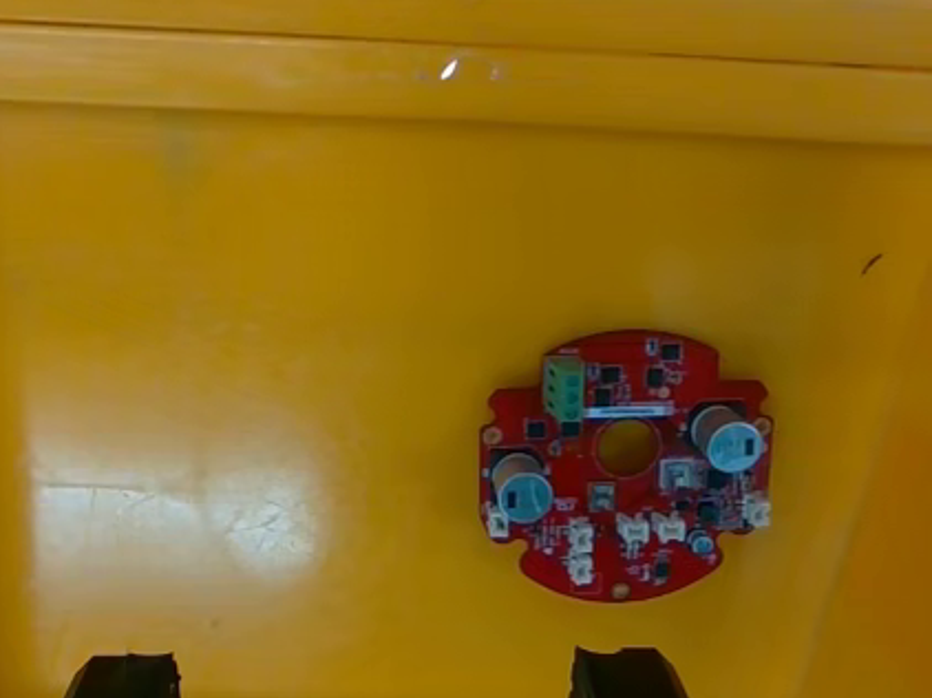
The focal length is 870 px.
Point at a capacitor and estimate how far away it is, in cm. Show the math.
Location: (721, 436)
Opposite edges: (708, 456), (744, 420)
Apparent size = sqrt((744 - 708)**2 + (456 - 420)**2) = 51 px
Physical size ~ 1.5 cm
Distance = focal length * physical size / apparent size = 870 * 1.5 / 51 = 25.6 cm
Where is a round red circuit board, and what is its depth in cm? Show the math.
Location: (617, 464)
Opposite edges: (482, 467), (769, 467)
Apparent size = 769 - 482 = 287 px
Physical size ~ 9.0 cm
Distance = focal length * physical size / apparent size = 870 * 9.0 / 287 = 27.3 cm
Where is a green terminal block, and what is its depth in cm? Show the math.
Location: (562, 383)
Opposite edges: (564, 356), (564, 420)
Apparent size = 420 - 356 = 64 px
Physical size ~ 1.9 cm
Distance = focal length * physical size / apparent size = 870 * 1.9 / 64 = 25.8 cm
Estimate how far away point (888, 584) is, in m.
0.27
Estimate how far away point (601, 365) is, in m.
0.26
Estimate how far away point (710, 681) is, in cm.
31.4
